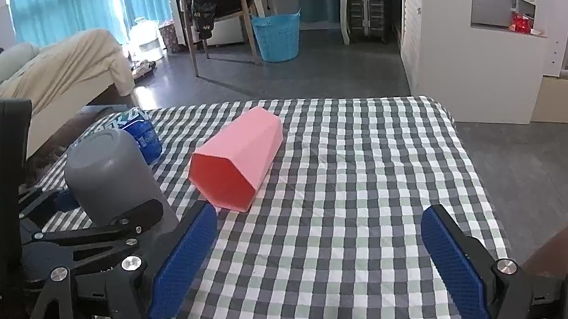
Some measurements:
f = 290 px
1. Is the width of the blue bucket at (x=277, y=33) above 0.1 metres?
Yes
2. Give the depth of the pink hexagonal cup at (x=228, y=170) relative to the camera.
It's roughly 0.219 metres from the lens.
